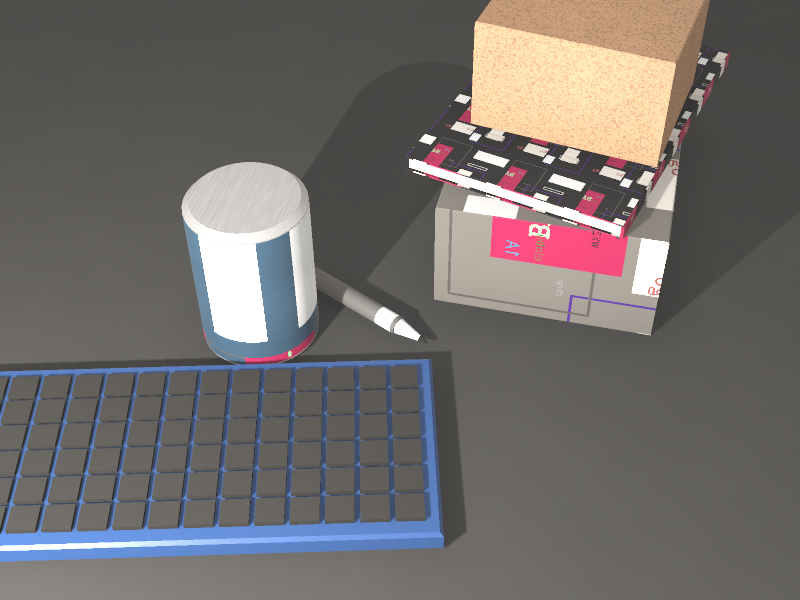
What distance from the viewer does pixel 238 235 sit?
64.1cm

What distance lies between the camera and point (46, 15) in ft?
3.37

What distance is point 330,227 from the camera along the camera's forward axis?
813mm

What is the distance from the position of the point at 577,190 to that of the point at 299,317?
7.36 inches

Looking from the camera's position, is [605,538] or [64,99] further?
[64,99]

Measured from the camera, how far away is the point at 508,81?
71.4 cm

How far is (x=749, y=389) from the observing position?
0.70m

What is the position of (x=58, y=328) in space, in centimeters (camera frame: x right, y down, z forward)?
(-22.2, 1.9, 74.3)

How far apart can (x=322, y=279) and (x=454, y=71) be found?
0.28m

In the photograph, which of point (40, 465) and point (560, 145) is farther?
point (560, 145)

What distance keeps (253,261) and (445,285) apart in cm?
14.9

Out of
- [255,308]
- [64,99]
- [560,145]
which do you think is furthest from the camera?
[64,99]

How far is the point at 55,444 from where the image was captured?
65.4cm

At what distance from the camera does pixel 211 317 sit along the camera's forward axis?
0.70m

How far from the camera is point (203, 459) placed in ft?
2.11

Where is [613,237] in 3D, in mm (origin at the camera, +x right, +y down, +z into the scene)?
(128, -37, 686)

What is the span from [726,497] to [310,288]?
0.27 m
